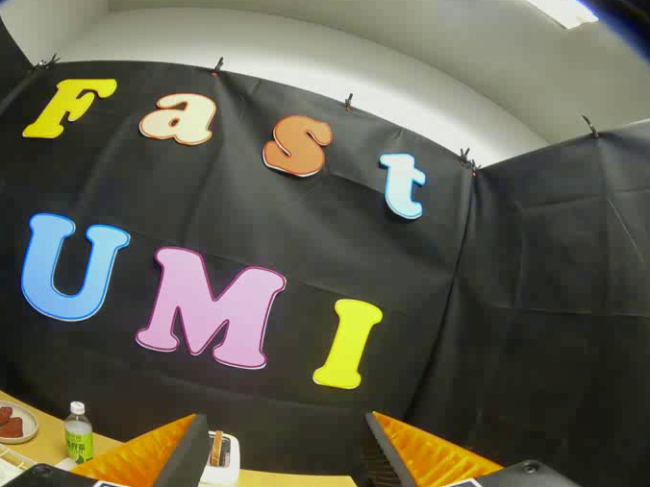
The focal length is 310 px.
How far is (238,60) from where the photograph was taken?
103.6 centimetres

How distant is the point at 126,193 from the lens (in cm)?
73.2

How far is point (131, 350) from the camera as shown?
2.109ft

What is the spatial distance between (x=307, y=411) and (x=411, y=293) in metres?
0.528

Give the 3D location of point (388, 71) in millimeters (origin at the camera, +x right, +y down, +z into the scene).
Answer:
(339, -1001, 1335)

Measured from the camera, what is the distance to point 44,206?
0.629m

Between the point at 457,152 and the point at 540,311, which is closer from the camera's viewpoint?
the point at 540,311

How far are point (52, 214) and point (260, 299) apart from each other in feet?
2.197

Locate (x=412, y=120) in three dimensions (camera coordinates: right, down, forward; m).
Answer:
(0.390, -0.626, 1.249)

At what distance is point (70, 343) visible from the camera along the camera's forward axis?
581 millimetres

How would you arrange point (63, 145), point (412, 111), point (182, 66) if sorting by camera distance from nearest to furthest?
point (63, 145) → point (182, 66) → point (412, 111)

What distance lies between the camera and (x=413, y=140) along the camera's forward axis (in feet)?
3.759

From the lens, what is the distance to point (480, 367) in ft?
2.693

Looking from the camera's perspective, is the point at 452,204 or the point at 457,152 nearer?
the point at 452,204

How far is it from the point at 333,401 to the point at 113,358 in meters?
0.631

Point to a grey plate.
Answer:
(3, 420)

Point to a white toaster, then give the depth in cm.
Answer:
(218, 479), 35.3 cm

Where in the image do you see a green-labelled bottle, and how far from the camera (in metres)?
[79,433], 0.339 metres

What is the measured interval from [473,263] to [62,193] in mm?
1344

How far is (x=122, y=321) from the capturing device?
65.3cm
